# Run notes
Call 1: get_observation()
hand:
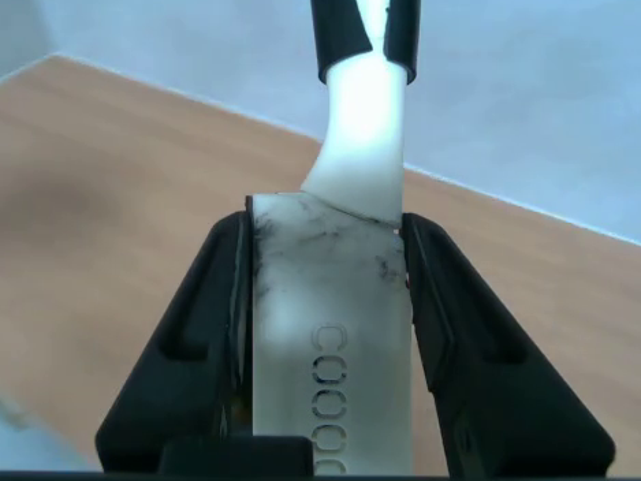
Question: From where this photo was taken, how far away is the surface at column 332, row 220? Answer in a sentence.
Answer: From the lens, the surface at column 332, row 220 is about 0.129 m away.

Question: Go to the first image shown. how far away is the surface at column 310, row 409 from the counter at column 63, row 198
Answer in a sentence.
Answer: Measured in 3D, the distance from the counter at column 63, row 198 to the surface at column 310, row 409 is 0.742 m.

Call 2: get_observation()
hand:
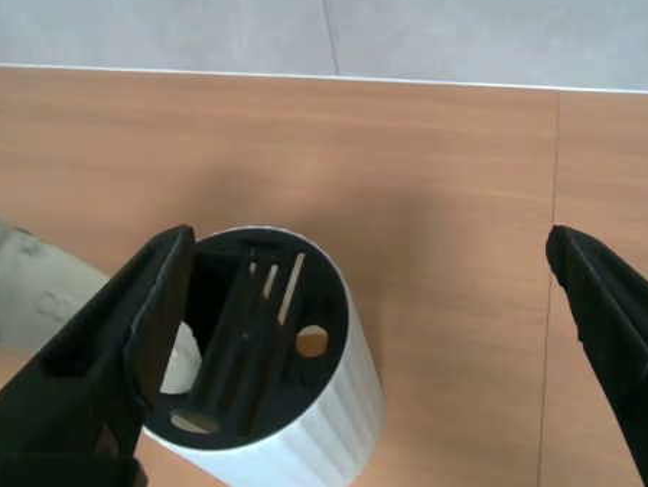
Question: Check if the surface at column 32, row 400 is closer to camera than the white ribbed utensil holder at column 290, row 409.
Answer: Yes.

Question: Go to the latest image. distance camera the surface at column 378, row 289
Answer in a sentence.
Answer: The z-distance from the camera to the surface at column 378, row 289 is 0.531 m.

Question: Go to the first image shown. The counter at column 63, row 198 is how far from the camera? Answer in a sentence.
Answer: In camera coordinates, the counter at column 63, row 198 has a depth of 0.711 m.

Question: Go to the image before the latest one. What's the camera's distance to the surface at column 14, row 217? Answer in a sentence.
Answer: From where the picture was taken, the surface at column 14, row 217 is about 0.674 m away.

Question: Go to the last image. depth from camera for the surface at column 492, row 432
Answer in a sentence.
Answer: The distance between the lens and the surface at column 492, row 432 is 0.422 m.

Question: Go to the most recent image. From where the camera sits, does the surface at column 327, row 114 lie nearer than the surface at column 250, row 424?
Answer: No.

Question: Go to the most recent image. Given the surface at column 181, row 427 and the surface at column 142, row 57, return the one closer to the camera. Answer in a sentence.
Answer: The surface at column 181, row 427 and the surface at column 142, row 57 differ in depth, and the closer of them is the surface at column 181, row 427.

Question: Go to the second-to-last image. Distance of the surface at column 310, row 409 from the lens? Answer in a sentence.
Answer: The estimated depth of the surface at column 310, row 409 from the camera is 0.112 m.

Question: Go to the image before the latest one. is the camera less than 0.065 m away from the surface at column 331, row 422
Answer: No.

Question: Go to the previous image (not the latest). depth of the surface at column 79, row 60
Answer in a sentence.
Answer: The distance from the camera to the surface at column 79, row 60 is 0.995 m.

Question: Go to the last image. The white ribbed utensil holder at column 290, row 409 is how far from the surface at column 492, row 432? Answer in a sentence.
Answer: The white ribbed utensil holder at column 290, row 409 lies at a distance from the surface at column 492, row 432 of about 0.245 m.

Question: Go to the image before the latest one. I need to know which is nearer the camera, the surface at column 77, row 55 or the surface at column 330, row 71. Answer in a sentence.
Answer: Of the surface at column 77, row 55 and the surface at column 330, row 71, the camera is closer to the surface at column 330, row 71.

